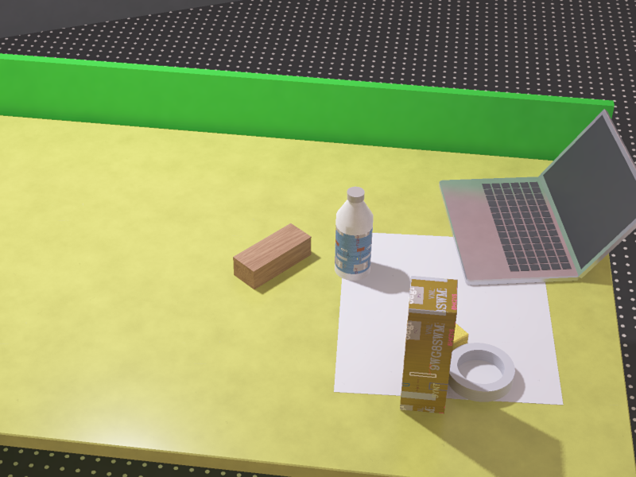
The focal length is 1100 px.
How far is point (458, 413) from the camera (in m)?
1.710
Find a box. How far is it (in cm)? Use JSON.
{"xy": [428, 343], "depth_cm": 161.7}
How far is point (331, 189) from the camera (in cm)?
215.9
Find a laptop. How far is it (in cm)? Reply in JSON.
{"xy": [546, 213], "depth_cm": 208.7}
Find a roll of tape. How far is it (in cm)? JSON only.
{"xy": [478, 389], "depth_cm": 171.7}
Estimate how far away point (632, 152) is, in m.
3.515
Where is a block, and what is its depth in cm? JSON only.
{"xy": [272, 256], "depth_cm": 193.2}
